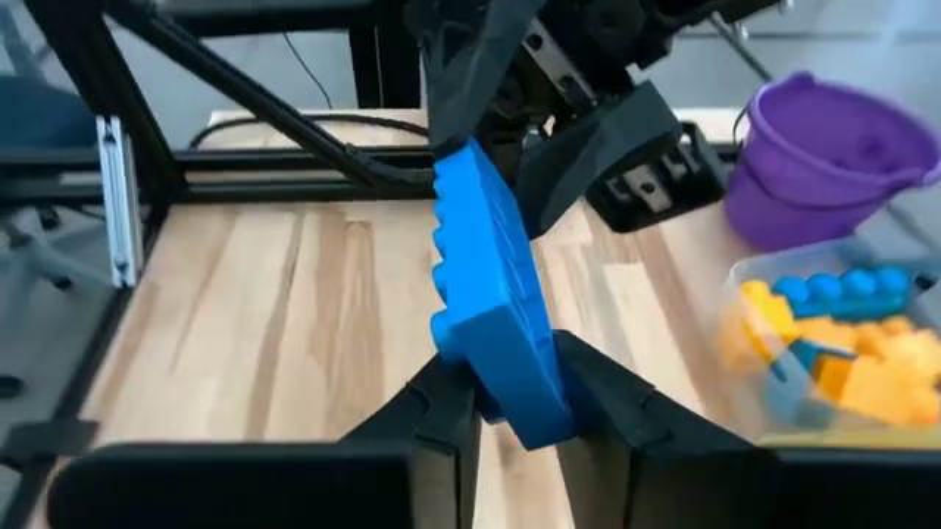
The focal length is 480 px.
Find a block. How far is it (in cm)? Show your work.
Position in the image: (863, 294)
Opposite edges: (841, 276), (843, 321)
Size in pixels = √((843 − 841)² + (321 − 276)²) = 45 px
True size ≈ 4.0 cm
Distance from the camera = focal length × true size ÷ size in pixels = 480 × 4.0 ÷ 45 = 42.7 cm
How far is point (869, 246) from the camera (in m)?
0.452
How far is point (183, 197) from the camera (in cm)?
50.8
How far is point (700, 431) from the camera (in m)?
0.062
